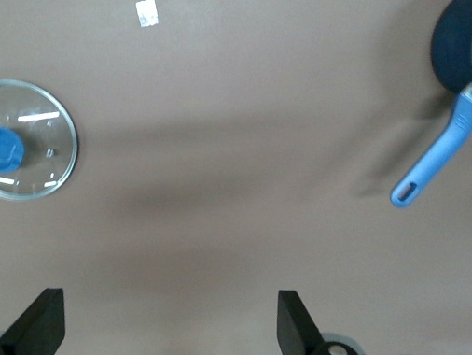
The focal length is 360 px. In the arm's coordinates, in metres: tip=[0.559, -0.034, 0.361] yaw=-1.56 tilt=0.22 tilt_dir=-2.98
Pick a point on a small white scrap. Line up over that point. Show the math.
Small white scrap: pixel (146, 7)
Going straight down, the gripper lands at: (179, 127)
Offset right in the picture ~ -0.036 m
Offset up in the picture ~ 0.157 m
Picture right, in the arm's axes = (cos(yaw), sin(yaw)) = (cos(-1.56), sin(-1.56)) = (0.011, -1.000)
Picture up, in the arm's axes = (-sin(yaw), cos(yaw)) = (1.000, 0.011)
Move = offset right * picture right + offset up * picture up = -0.036 * (0.011, -1.000) + 0.157 * (1.000, 0.011) = (0.157, 0.038) m
New position = tip + move = (0.559, -0.034) + (0.157, 0.038) = (0.716, 0.004) m
Length of the move = sqrt(0.157**2 + 0.038**2) = 0.162 m
Already lined up (within 0.02 m)? 0.162 >= 0.02, so no
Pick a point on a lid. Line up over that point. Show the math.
Lid: pixel (13, 135)
Going straight down, the gripper lands at: (179, 127)
Offset right in the picture ~ -0.212 m
Offset up in the picture ~ 0.005 m, after correcting for the viewing angle (in raw pixels, the point is below the landing spot)
Picture right, in the arm's axes = (cos(yaw), sin(yaw)) = (cos(-1.56), sin(-1.56)) = (0.011, -1.000)
Picture up, in the arm's axes = (-sin(yaw), cos(yaw)) = (1.000, 0.011)
Move = offset right * picture right + offset up * picture up = -0.212 * (0.011, -1.000) + 0.005 * (1.000, 0.011) = (0.003, 0.212) m
New position = tip + move = (0.559, -0.034) + (0.003, 0.212) = (0.562, 0.178) m
Length of the move = sqrt(0.003**2 + 0.212**2) = 0.212 m
Already lined up (within 0.02 m)? 0.212 >= 0.02, so no
